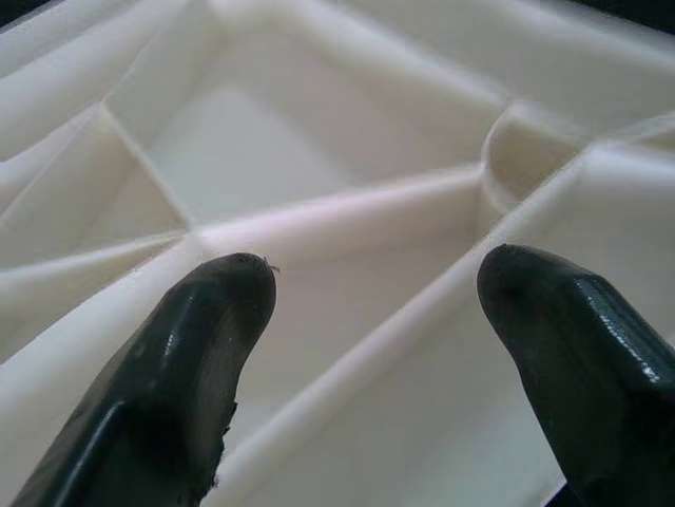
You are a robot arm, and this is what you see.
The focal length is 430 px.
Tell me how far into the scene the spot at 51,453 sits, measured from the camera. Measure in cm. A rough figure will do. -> The camera sees the spot at 51,453 at a depth of 6 centimetres.
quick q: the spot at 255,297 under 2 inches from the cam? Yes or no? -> No
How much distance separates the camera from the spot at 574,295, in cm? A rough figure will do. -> The distance from the camera to the spot at 574,295 is 7 centimetres.
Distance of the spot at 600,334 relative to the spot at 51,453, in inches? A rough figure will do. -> The distance of the spot at 51,453 from the spot at 600,334 is about 3 inches.
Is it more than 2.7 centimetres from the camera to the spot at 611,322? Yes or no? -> Yes
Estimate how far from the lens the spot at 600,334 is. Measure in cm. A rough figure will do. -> The distance from the camera to the spot at 600,334 is 6 centimetres.
